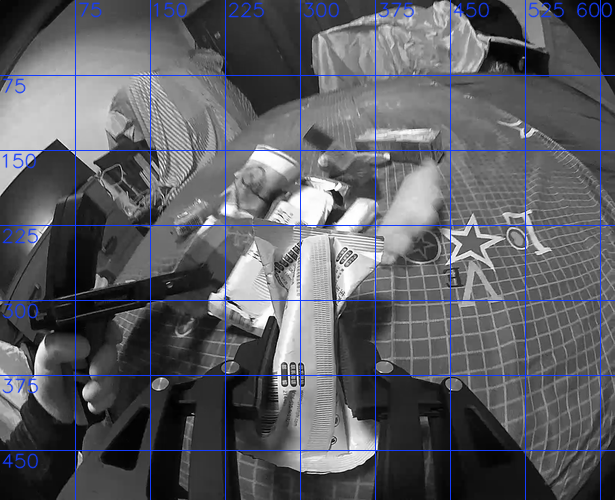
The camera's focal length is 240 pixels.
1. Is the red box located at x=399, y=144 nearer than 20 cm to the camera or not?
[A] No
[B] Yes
[A] No
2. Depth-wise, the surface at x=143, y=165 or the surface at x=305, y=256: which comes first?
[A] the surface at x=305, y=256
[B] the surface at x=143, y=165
[A] the surface at x=305, y=256
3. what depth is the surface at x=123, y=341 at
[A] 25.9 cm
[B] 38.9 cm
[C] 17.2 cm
[A] 25.9 cm
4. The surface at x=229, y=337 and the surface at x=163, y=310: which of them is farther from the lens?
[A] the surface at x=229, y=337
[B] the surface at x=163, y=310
[B] the surface at x=163, y=310
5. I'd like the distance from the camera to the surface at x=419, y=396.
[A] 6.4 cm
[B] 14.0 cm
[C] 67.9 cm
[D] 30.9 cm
[A] 6.4 cm
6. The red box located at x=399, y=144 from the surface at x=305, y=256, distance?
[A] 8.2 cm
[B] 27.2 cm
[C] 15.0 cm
[B] 27.2 cm
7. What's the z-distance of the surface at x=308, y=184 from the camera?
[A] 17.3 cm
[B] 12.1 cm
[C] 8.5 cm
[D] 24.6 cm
[D] 24.6 cm
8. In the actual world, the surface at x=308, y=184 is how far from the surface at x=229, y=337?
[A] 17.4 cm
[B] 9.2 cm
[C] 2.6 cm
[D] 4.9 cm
[A] 17.4 cm
